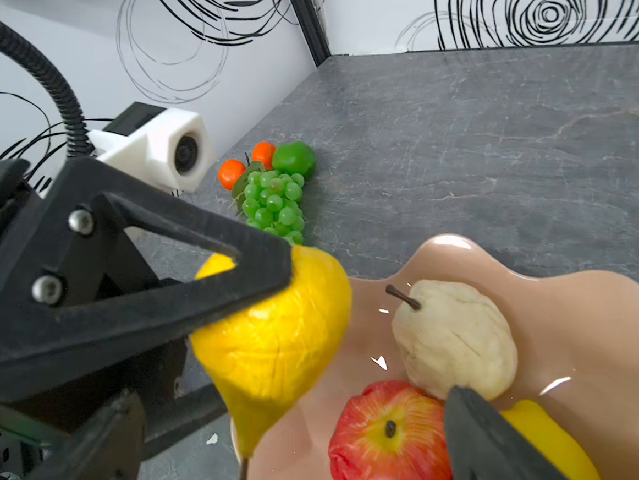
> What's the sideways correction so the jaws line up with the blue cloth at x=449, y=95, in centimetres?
Not in the image
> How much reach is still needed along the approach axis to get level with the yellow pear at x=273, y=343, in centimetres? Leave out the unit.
1.5
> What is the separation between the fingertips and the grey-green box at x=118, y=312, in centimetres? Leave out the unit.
Can't see any grey-green box
